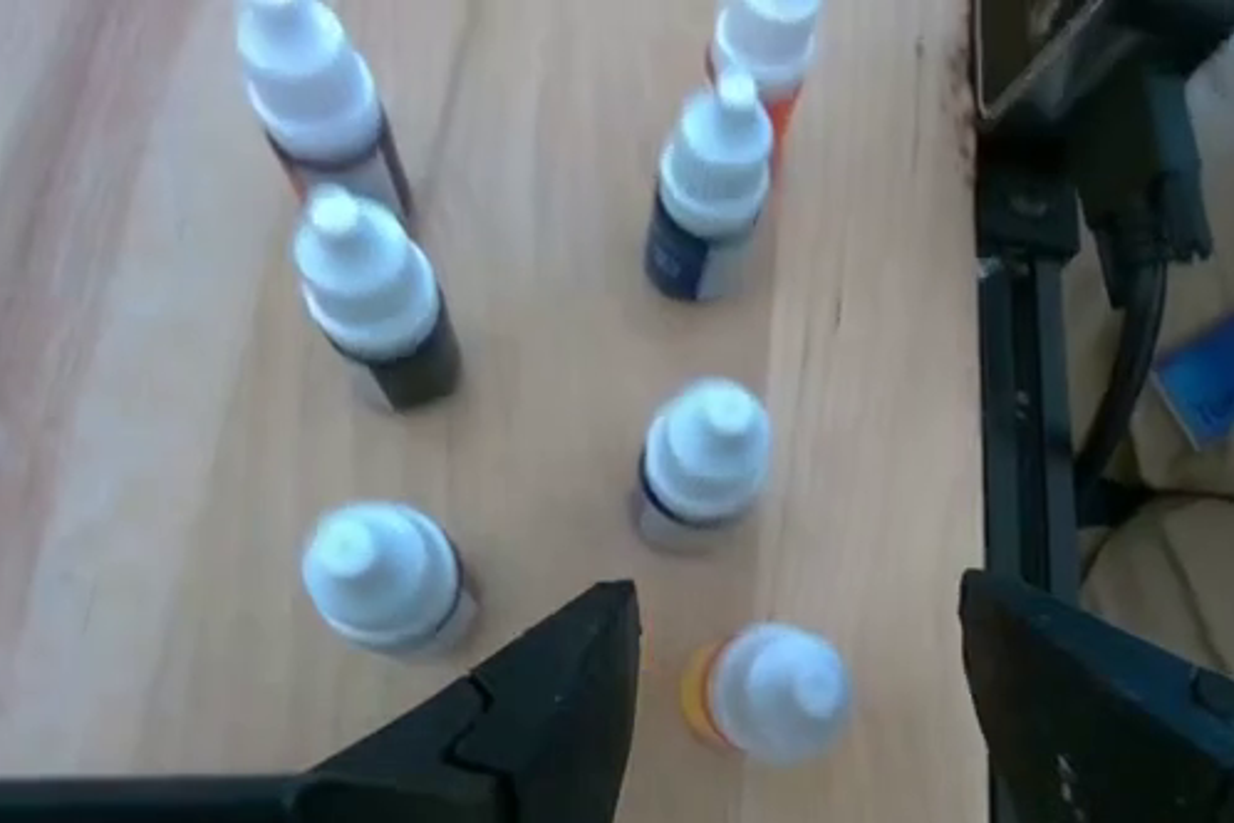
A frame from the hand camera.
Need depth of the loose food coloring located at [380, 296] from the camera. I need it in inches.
4.1 inches.
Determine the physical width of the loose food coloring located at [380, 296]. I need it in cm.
1.7 centimetres.
